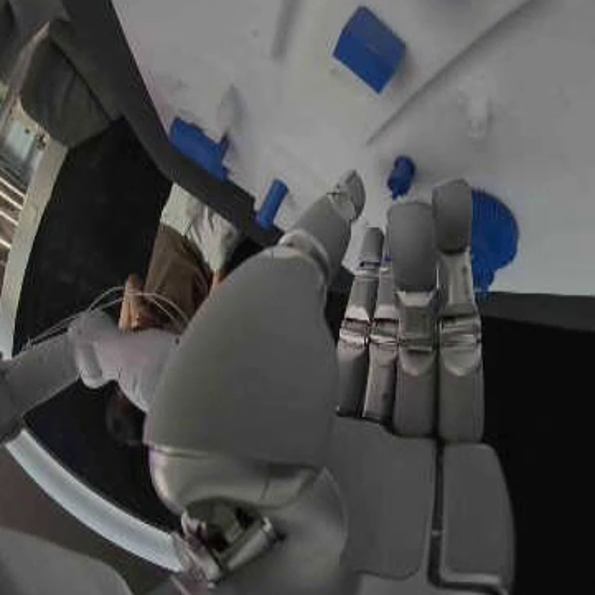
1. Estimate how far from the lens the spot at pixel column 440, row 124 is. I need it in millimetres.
80mm.
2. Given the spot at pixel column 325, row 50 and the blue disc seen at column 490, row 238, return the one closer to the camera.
The spot at pixel column 325, row 50.
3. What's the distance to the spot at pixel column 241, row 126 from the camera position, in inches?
6.6in.
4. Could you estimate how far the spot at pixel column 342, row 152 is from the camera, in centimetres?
13.6cm.
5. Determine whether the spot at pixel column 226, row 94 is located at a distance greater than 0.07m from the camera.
Yes.
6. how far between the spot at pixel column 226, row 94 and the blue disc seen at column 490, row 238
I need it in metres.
0.184m.
